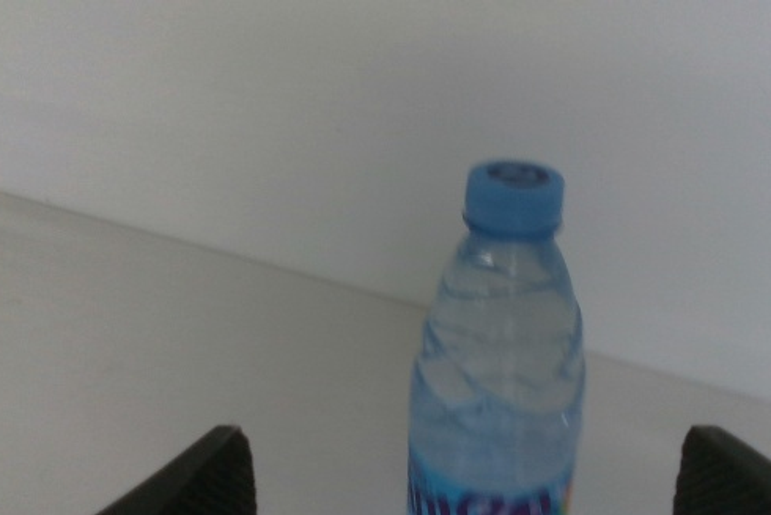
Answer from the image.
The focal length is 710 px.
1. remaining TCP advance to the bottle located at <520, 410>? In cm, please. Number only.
11.5
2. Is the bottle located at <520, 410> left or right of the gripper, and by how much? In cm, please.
2.4 to the right
